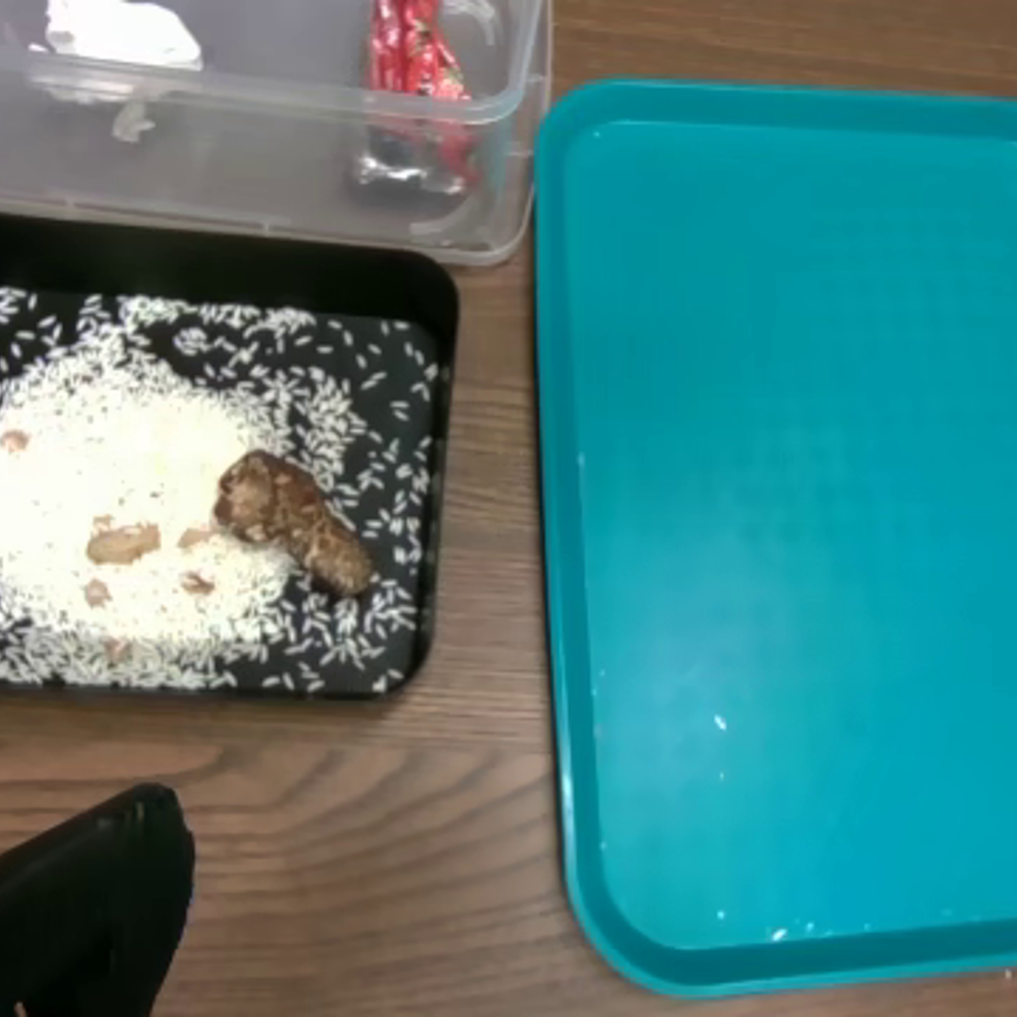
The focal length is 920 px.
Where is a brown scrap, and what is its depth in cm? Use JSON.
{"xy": [295, 515], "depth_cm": 34.5}
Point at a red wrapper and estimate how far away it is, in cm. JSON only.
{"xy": [411, 43], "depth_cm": 41.9}
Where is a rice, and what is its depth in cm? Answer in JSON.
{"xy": [97, 524], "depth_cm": 35.7}
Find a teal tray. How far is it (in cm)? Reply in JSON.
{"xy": [857, 569], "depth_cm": 40.3}
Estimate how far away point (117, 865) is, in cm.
8.1
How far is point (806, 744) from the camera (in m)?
0.374
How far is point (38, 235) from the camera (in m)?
0.367
